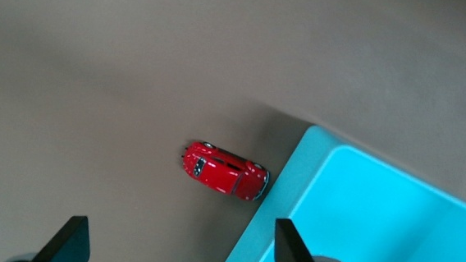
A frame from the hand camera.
<question>Could you tell me how far to the left or right the toy at pixel column 228, row 173 is from the fingers? No need to be exact. Write numbers in words.</question>
<answer>right by four centimetres</answer>
<question>What's the approach-axis offset to the toy at pixel column 228, row 173 from the fingertips? No need to be exact. Write numbers in words.</question>
<answer>nineteen centimetres</answer>
